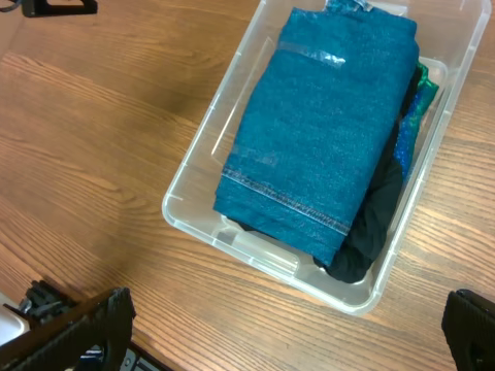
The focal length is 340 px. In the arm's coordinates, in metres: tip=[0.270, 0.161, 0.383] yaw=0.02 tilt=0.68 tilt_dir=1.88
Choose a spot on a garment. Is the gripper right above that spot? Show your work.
Garment: pixel (324, 104)
Spot straight below the gripper: (347, 272)
Gap right in the picture ≈ -0.019 m
Gap up in the picture ≈ 0.192 m
Picture right, in the arm's axes = (cos(yaw), sin(yaw)) = (cos(0.02), sin(0.02)) = (1.000, 0.020)
Picture up, in the arm's axes = (-sin(yaw), cos(yaw)) = (-0.020, 1.000)
Move = gap right × picture right + gap up × picture up = -0.019 × (1.000, 0.020) + 0.192 × (-0.020, 1.000) = (-0.023, 0.192) m
Target = tip + move = (0.270, 0.161) + (-0.023, 0.192) = (0.247, 0.353) m
Distance to move = √((-0.023)² + 0.192²) = 0.193 m
Lined up (within 0.02 m)? 0.193 ≥ 0.02, so no
